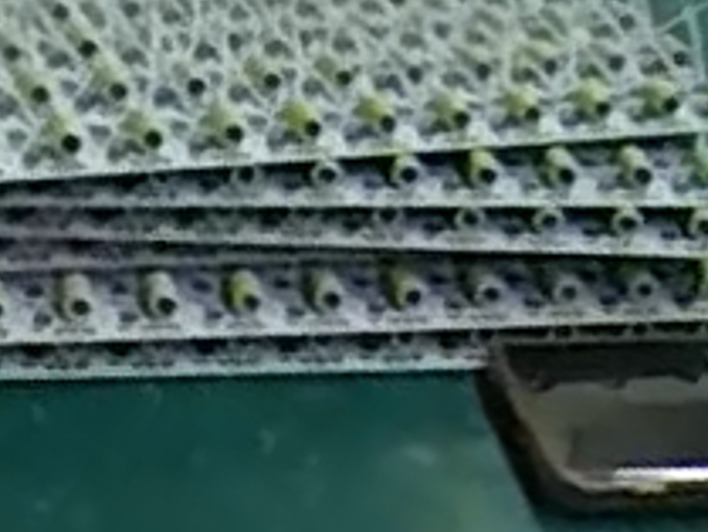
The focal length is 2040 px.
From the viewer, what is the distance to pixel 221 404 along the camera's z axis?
0.53m

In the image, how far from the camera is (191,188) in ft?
1.80

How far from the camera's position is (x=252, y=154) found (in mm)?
556

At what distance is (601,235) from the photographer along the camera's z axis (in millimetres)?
567

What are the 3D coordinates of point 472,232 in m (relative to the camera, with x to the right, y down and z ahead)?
(0.033, -0.009, 0.561)

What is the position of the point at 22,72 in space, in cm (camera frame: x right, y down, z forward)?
(-9.5, -5.5, 58.7)

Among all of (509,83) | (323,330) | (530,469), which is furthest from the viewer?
(509,83)

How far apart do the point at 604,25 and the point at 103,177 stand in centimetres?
18.7

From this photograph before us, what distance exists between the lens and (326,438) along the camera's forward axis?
521 millimetres

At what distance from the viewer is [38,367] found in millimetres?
535

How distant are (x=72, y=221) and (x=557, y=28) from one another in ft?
0.61

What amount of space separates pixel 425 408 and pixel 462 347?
26mm

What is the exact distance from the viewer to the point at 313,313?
553 mm

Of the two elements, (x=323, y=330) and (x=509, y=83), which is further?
(x=509, y=83)

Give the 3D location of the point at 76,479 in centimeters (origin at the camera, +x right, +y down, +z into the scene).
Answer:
(-6.7, 5.2, 49.6)

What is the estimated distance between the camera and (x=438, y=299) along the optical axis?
0.56 m

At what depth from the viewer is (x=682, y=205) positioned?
1.877 ft

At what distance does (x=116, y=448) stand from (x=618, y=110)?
0.19 m

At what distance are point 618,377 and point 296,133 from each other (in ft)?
0.38

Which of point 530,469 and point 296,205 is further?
point 296,205

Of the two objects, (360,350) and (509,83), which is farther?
(509,83)

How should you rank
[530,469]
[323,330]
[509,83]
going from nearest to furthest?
[530,469]
[323,330]
[509,83]

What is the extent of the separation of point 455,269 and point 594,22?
0.415 ft
